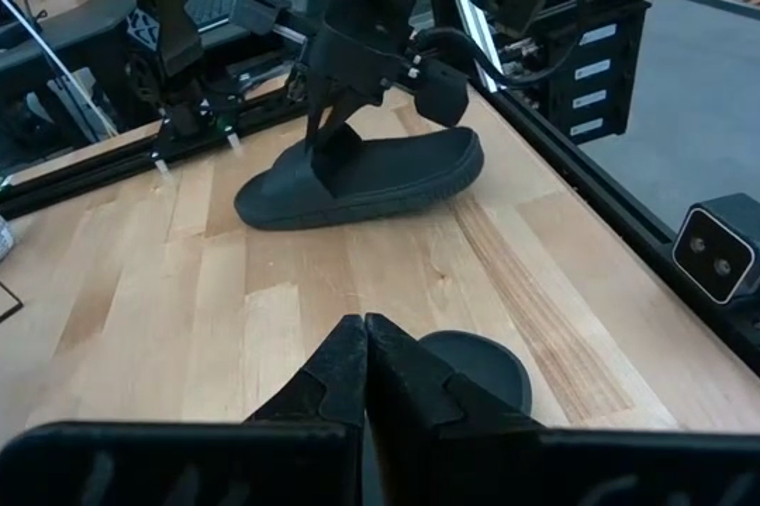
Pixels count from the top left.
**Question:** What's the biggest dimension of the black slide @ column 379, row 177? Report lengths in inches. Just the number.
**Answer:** 9.0

